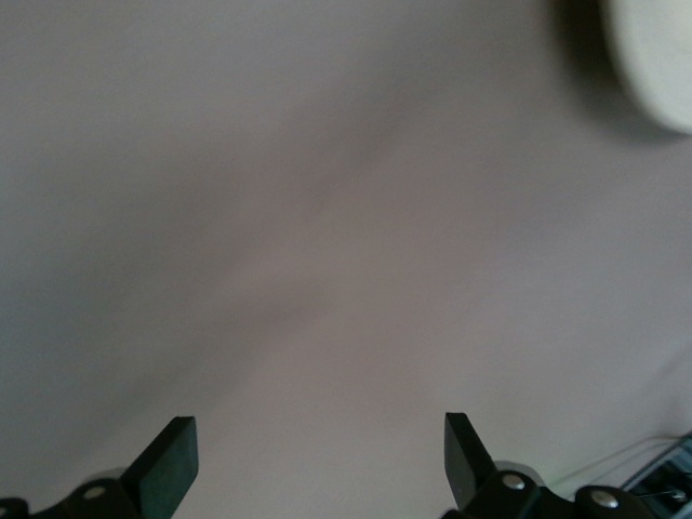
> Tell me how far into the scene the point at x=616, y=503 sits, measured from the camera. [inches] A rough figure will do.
About 4 in from the camera.
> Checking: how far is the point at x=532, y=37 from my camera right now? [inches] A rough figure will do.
That's 11 in.
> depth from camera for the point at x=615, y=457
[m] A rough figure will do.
The point at x=615, y=457 sits about 0.58 m away.
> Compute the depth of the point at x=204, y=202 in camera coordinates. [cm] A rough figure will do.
It's 26 cm away.
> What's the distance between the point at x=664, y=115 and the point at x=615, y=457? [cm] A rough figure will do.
roughly 49 cm
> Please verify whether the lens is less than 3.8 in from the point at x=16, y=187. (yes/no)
No
